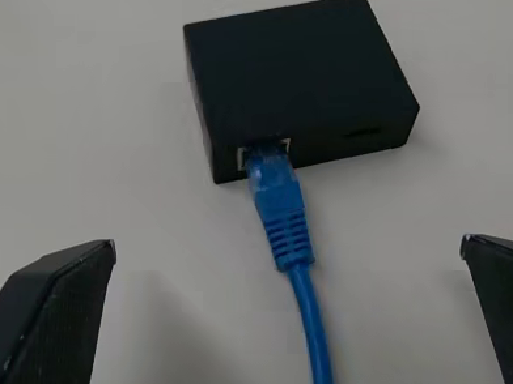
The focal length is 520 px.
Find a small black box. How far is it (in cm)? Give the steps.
Location: (325, 56)
Endpoints: (196, 105), (396, 64)
Size in pixels = sqrt((396 - 196)^2 + (105 - 64)^2) = 204 px
Physical size ≈ 5.1 cm
Distance = focal length * physical size / size in pixels = 520 * 5.1 / 204 = 13.0 cm
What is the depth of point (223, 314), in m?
0.115
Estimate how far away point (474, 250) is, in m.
0.098
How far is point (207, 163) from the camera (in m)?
0.137
